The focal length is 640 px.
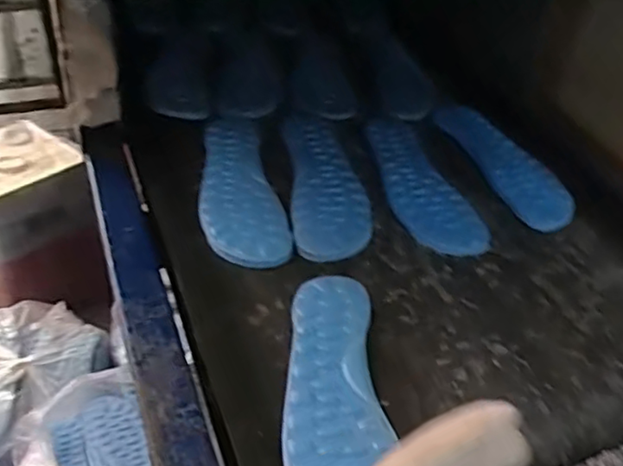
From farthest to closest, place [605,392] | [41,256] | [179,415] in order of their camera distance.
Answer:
[41,256] → [605,392] → [179,415]

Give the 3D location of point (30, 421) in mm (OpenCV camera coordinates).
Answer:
(-378, 255, 878)

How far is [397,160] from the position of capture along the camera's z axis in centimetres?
73.9

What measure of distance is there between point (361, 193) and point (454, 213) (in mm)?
103

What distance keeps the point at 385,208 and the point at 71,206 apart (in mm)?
771

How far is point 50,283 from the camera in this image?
1343mm

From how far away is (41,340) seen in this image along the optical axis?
112.3 cm

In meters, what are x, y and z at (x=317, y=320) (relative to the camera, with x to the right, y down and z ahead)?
(0.005, 0.075, 0.546)

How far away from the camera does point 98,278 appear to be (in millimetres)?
1346

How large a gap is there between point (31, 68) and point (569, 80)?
196.7cm

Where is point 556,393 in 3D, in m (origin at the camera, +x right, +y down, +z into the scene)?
(0.204, 0.133, 0.515)

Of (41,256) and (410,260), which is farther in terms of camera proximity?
(41,256)

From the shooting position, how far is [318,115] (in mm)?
810

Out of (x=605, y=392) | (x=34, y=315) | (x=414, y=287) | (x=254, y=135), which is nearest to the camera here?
(x=605, y=392)

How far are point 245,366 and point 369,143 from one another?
1.100ft

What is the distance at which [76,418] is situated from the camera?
95.5cm

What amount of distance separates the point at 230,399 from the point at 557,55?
74.9cm

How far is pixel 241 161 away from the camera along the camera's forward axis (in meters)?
0.730

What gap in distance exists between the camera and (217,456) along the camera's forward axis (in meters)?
0.450

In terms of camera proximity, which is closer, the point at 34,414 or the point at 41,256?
the point at 34,414

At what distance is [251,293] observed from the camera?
0.575 meters

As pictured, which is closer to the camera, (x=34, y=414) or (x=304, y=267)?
(x=304, y=267)

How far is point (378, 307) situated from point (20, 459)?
1.981ft
